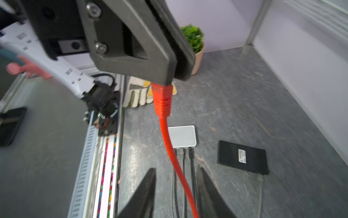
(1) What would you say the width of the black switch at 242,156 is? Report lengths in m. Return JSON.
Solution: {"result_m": 0.07}
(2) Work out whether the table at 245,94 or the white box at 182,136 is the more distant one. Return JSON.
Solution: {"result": "table"}
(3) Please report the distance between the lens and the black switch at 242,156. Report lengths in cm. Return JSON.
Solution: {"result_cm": 38}
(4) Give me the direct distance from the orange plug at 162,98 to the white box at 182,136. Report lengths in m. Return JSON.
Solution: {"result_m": 0.37}
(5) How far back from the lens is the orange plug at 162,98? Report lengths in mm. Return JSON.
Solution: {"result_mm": 76}
